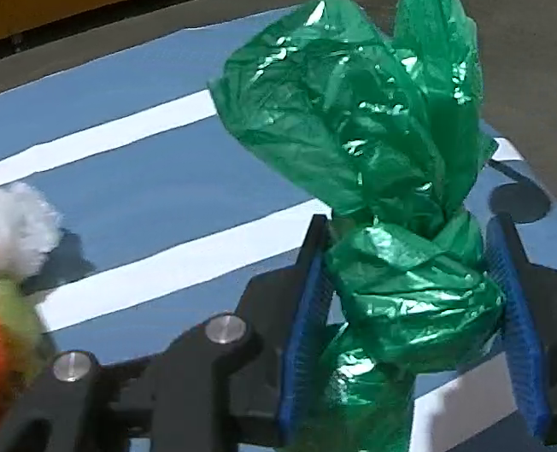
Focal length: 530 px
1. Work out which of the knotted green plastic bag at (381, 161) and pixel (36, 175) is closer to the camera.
knotted green plastic bag at (381, 161)
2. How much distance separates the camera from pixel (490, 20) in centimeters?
129.6
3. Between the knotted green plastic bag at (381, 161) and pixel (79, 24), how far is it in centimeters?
169.9
